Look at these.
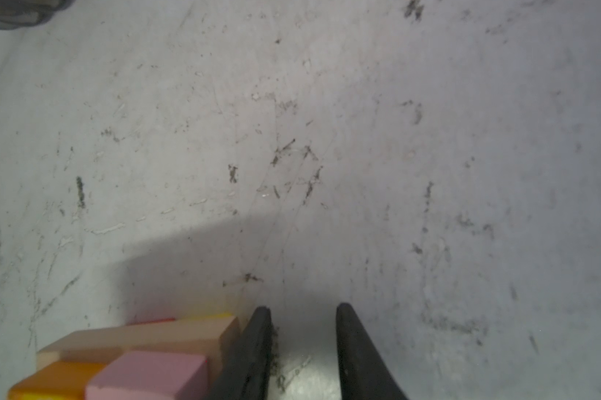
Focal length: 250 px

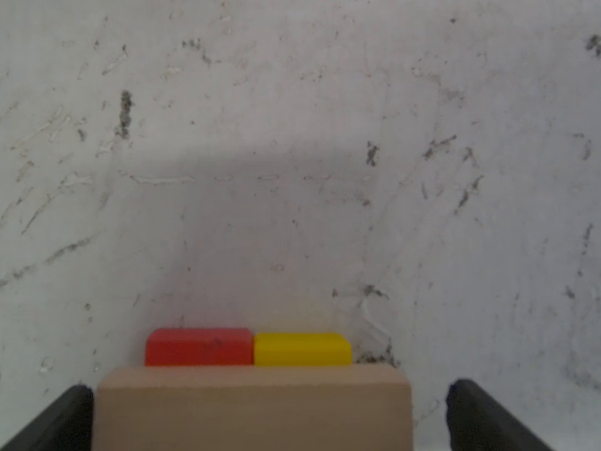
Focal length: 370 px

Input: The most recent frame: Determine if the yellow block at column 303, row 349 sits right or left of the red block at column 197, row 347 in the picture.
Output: Right
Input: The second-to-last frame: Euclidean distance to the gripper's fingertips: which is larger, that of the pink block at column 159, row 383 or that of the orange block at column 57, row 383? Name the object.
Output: The orange block
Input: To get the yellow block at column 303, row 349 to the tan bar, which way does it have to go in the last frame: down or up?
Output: Down
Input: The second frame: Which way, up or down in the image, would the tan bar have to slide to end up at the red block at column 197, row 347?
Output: Up
